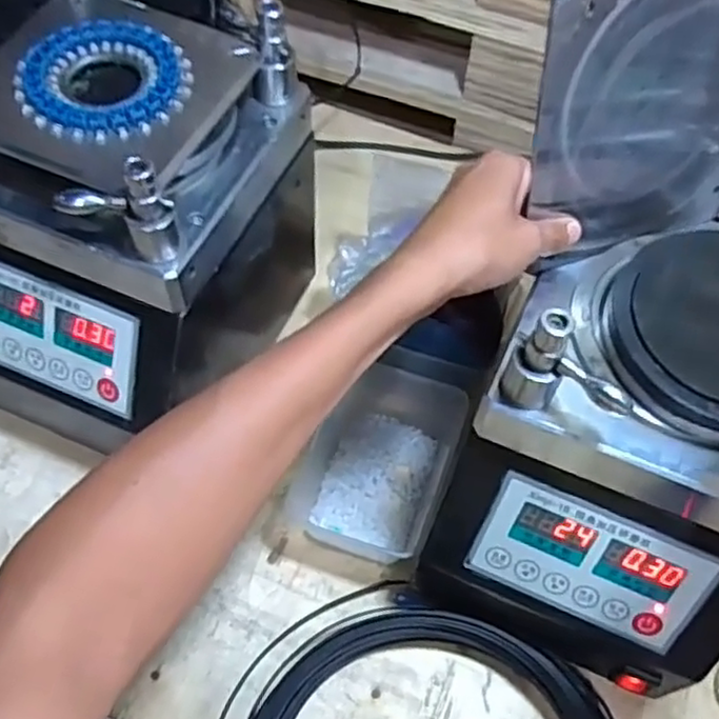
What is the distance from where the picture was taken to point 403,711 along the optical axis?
1.759 ft

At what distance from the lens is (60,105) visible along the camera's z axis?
51.0cm

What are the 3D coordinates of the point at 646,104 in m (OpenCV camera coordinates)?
(0.172, -0.144, 0.460)

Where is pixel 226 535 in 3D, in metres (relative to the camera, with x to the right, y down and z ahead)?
(-0.063, 0.087, 0.324)

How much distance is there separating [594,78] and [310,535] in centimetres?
40.5

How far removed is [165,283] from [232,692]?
12.89 inches

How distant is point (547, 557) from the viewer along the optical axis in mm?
476

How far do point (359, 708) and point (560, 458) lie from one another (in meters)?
0.273

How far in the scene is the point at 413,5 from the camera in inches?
38.45

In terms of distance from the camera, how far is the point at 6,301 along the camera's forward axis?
0.564 m

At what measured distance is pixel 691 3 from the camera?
0.427 meters

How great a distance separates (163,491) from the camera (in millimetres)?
300

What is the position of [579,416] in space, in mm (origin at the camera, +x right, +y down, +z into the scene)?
(136, 40, 434)

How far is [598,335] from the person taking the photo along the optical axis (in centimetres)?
46.5

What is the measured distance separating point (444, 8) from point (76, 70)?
1.829 feet

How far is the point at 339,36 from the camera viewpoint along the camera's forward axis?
1092 millimetres
